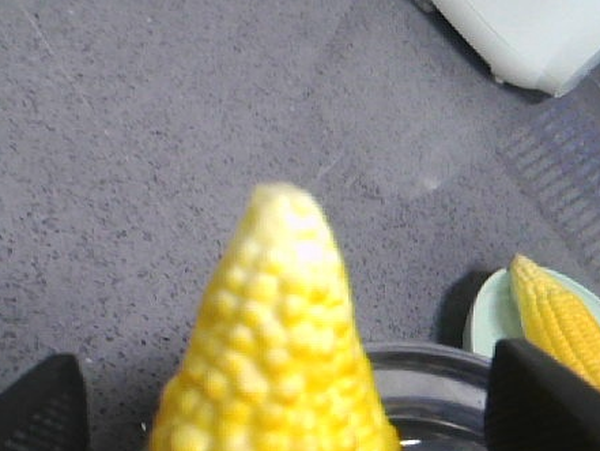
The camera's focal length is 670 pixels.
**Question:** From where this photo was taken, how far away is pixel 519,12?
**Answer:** ~60.5 cm

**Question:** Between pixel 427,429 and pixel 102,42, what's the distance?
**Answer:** ~29.4 cm

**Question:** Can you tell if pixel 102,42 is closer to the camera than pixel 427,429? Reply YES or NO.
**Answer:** NO

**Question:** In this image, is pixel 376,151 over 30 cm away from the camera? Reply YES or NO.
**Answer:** YES

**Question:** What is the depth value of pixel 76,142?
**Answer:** ~34.0 cm

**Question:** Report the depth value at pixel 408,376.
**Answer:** ~19.0 cm

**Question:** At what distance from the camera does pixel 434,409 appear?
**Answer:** ~19.7 cm

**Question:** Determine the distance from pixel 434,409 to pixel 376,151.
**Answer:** ~30.9 cm

